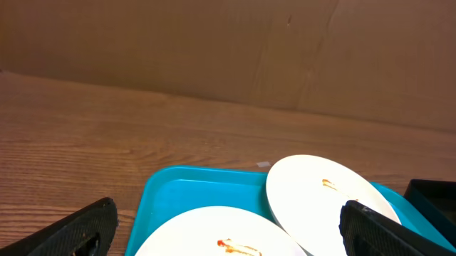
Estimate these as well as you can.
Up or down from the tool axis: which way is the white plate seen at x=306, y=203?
down
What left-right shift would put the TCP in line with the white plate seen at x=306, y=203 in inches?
4.6 in right
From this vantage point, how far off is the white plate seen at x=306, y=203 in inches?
roughly 13.5 in
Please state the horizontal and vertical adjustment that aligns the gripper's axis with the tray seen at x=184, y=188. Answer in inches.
2.5 in left; 5.8 in down
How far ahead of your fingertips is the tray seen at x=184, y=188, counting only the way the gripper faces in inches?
roughly 7.3 in
